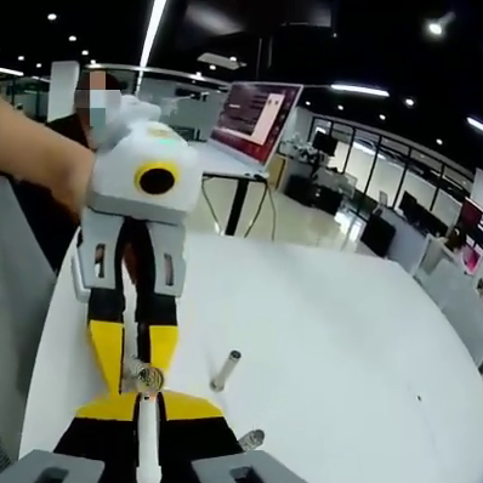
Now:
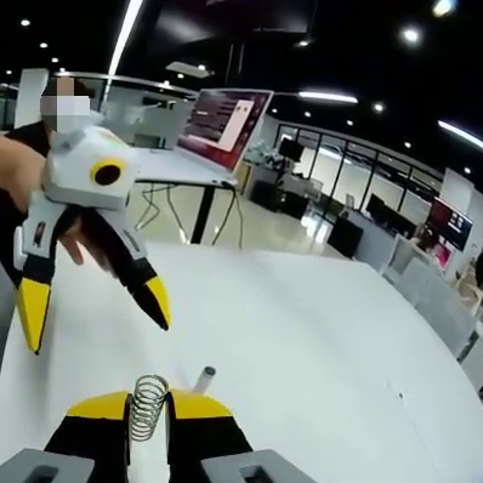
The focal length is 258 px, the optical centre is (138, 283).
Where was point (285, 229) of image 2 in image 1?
[319, 225]
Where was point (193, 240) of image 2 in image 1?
[227, 232]
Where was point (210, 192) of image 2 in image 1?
[244, 185]
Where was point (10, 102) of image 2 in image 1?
[42, 95]
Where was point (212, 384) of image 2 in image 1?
[236, 368]
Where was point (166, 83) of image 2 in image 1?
[198, 74]
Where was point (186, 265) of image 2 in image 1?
[220, 255]
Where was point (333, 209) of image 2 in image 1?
[366, 206]
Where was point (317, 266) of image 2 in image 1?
[348, 263]
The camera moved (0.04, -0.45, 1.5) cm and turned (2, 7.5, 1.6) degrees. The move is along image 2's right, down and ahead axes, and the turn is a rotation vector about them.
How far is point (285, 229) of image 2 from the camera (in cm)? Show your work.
Same point in image 1: (319, 225)
Lens distortion: too large to triangulate
Depth by eye ≈ 342.0 cm
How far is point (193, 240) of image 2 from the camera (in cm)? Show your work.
Same point in image 1: (227, 232)
Lens distortion: too large to triangulate
Depth by eye ≈ 83.9 cm
